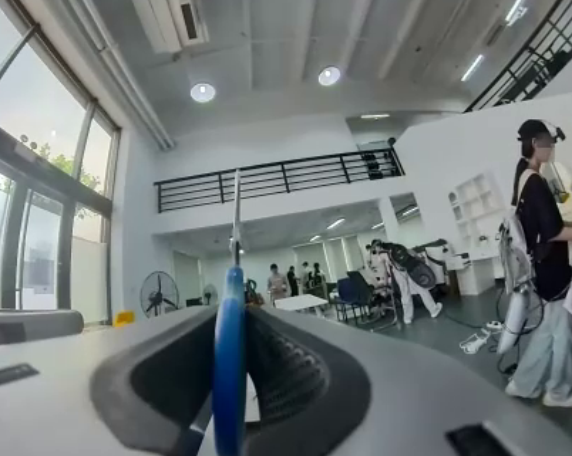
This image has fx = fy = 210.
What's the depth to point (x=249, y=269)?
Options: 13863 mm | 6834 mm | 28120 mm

6834 mm

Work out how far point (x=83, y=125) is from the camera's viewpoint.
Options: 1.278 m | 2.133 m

2.133 m

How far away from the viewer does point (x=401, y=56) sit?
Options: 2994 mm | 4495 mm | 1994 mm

4495 mm

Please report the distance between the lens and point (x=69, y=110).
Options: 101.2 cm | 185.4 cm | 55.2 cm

185.4 cm

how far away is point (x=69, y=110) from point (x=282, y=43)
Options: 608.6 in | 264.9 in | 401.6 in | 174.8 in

174.8 in

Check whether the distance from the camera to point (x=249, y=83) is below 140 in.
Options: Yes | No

No

